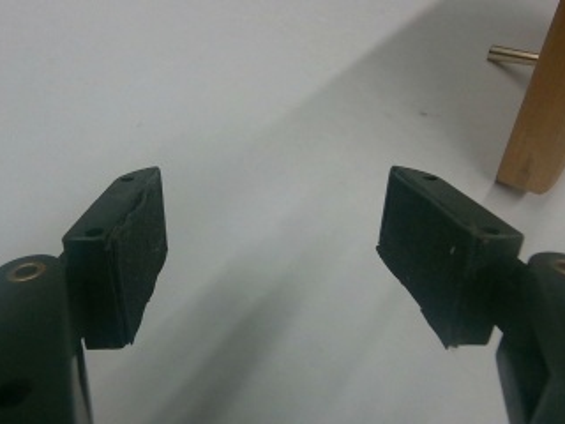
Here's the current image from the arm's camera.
the point at (x=232, y=405) range from camera (inches) = 4.6
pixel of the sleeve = no sleeve visible
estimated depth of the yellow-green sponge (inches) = no yellow-green sponge in view
